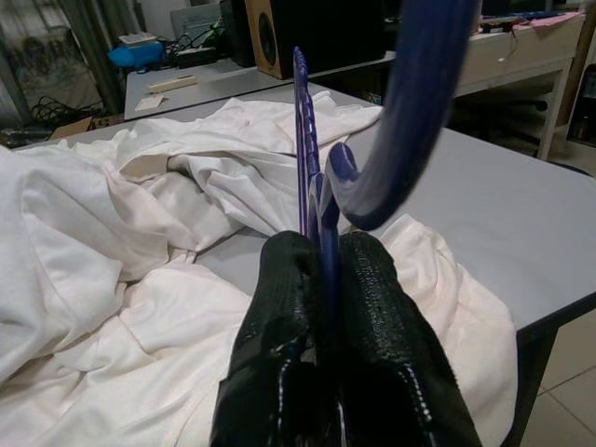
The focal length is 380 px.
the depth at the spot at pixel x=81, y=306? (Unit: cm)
Roughly 22.0 cm from the viewpoint.
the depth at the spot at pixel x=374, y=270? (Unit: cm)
Roughly 7.2 cm from the viewpoint.
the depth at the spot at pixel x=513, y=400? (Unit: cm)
Roughly 18.0 cm from the viewpoint.
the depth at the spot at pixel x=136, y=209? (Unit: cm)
Roughly 29.4 cm from the viewpoint.
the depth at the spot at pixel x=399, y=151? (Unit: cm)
Roughly 5.0 cm from the viewpoint.
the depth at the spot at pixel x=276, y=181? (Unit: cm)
Roughly 33.4 cm from the viewpoint.
